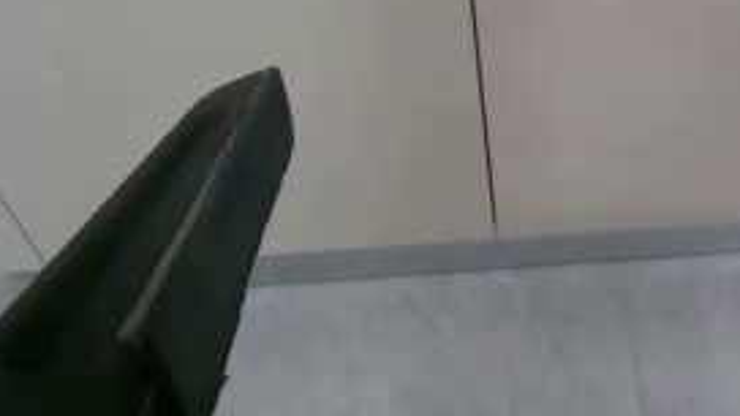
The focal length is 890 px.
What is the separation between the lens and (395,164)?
77.4 centimetres

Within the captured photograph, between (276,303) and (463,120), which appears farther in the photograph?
(276,303)

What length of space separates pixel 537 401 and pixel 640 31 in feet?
1.269

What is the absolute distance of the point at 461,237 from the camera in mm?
848

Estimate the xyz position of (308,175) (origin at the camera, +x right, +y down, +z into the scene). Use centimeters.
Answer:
(-4.8, -3.0, 79.1)

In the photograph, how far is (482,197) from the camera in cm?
80.4

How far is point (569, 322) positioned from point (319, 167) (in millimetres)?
313

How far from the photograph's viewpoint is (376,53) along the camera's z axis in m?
0.682

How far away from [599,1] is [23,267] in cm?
58.4

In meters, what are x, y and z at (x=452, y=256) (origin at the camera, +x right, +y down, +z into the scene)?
(0.091, 0.050, 0.948)

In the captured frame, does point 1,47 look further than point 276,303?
No

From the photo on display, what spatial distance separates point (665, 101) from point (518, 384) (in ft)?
1.071

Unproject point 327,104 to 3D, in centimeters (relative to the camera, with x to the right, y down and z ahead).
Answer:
(-3.0, -8.4, 72.4)

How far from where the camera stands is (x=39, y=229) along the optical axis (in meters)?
0.855

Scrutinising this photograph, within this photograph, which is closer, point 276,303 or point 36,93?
point 36,93

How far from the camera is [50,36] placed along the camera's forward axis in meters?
0.687

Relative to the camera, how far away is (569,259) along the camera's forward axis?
0.937m

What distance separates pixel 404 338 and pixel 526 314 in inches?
5.00

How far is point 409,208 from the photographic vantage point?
81.8 centimetres

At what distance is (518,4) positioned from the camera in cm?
63.6

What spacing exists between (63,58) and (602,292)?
0.547m
